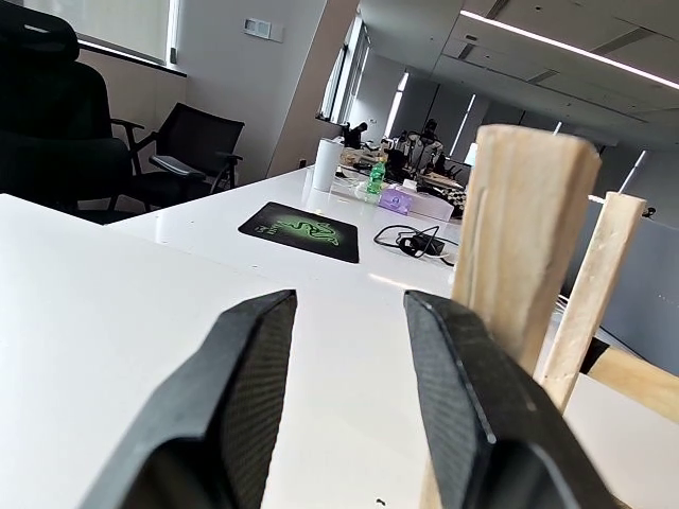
I'm wondering how far the point at (151,282) is from the point at (453,300). Give it in centimetres. No need to be exact. roughly 38 cm
How far off is the point at (542,257) from the point at (332,151), in centimetres? No need to be exact. roughly 112 cm
Is the point at (455,350) nearer the camera than the point at (332,151), or is it the reverse? the point at (455,350)
Please report the distance between the lens and the point at (453,300). Give it in centimetres. No need to be exact. roughly 9 cm
